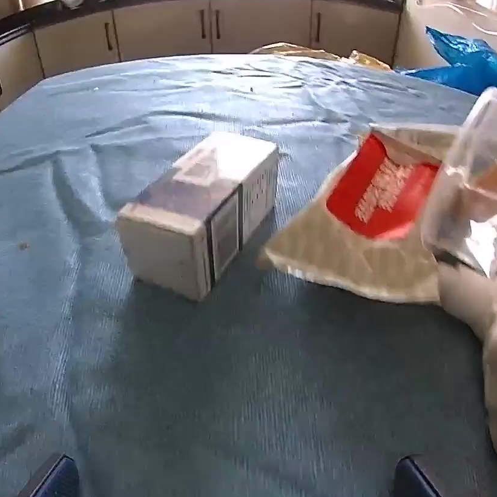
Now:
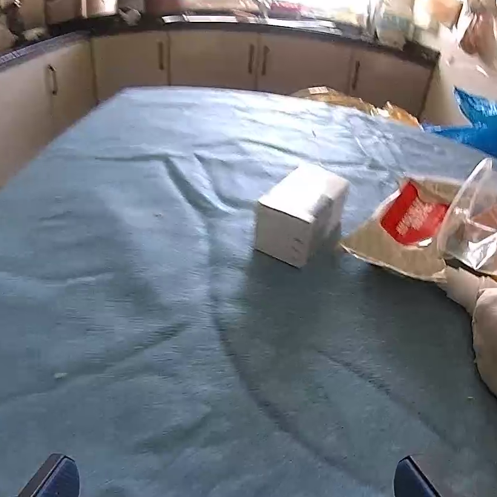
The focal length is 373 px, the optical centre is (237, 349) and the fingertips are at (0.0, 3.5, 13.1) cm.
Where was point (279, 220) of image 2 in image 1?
[149, 235]
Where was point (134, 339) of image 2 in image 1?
out of view
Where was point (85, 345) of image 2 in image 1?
out of view
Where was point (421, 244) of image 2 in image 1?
[396, 235]
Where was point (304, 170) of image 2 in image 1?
[210, 143]
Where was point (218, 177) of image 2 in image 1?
[111, 172]
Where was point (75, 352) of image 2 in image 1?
out of view
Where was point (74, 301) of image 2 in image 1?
out of view
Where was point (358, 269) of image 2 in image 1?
[296, 288]
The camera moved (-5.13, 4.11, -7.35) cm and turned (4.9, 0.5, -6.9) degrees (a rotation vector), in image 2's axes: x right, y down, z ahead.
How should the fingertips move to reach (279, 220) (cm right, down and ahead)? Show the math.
In image 1: (149, 235)
Lens distortion: small
Corrected for the turn = (149, 235) rotated by (-4.9, -0.5, 6.9) degrees = (160, 259)
Disparity in x = 160 - 279 = -119 px
Pixels from centre = 160 - 237 = -77 px
Depth = (focal length × move right - pixels from centre × move ahead) / disparity = (373 × (-5.13) - (-77) × (-7.35)) / (-119) = (-1913.49 - 565.95) / (-119) = -2479.44 / (-119) = 20.8 cm
Right of the camera ≈ 2.4 cm
Down from the camera ≈ -7.6 cm
Offset = (right, down, depth) - fingertips = (2.4, -7.6, 20.8) - (0.0, 3.5, 13.1) = (2.4, -11.1, 7.7) cm
Between the fingers? no
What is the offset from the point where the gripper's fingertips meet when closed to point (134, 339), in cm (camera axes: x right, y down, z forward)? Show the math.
In image 1: out of view, so can't triangulate
Estimated depth ≈ 17.9 cm
Right of the camera ≈ -5.1 cm
Down from the camera ≈ -0.5 cm
Offset = (right, down, depth) - fingertips = (-5.1, -0.5, 17.9) - (0.0, 3.5, 13.1) = (-5.1, -4.0, 4.8) cm
Between the fingers? no
